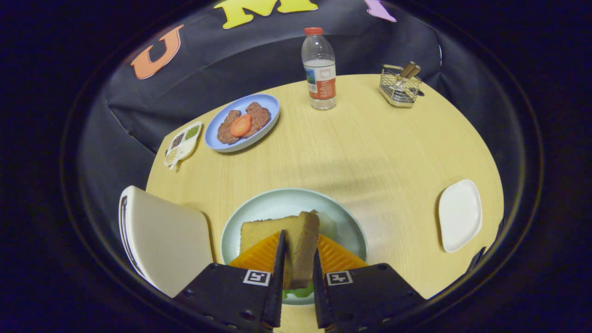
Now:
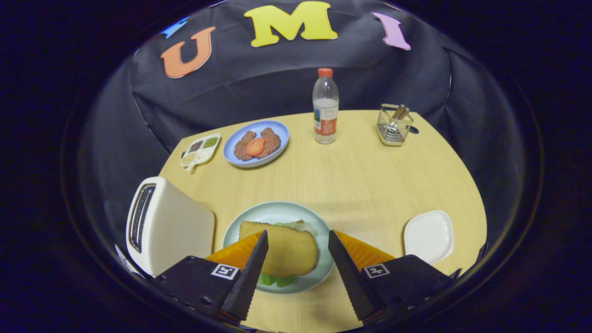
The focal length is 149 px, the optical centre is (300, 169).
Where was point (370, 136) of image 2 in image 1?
[375, 99]
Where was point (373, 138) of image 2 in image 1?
[378, 100]
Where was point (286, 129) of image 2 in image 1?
[274, 99]
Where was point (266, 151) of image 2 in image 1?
[254, 128]
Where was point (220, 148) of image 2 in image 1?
[202, 136]
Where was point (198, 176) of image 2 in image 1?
[183, 174]
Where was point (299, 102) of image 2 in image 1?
[285, 73]
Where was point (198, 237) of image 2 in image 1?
[194, 246]
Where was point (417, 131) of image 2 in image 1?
[422, 94]
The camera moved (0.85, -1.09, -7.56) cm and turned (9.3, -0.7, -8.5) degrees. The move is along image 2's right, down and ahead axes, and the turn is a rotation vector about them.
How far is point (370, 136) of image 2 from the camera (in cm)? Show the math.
In image 1: (375, 99)
Lens distortion: too large to triangulate
Estimated depth ≈ 42.5 cm
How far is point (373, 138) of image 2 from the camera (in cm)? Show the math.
In image 1: (378, 100)
Lens distortion: too large to triangulate
Estimated depth ≈ 41.7 cm
